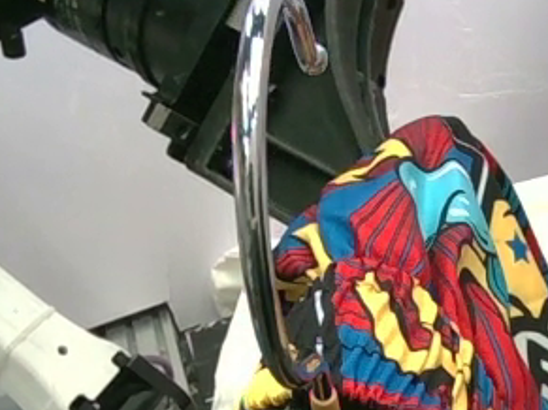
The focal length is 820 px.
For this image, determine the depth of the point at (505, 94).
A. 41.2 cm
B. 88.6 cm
B. 88.6 cm
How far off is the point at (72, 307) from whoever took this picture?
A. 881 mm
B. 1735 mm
A. 881 mm
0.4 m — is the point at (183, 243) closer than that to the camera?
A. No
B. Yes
A. No
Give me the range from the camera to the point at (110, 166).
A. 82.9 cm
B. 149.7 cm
A. 82.9 cm
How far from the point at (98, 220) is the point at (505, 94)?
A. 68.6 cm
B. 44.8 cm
B. 44.8 cm
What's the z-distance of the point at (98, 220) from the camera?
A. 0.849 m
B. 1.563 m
A. 0.849 m
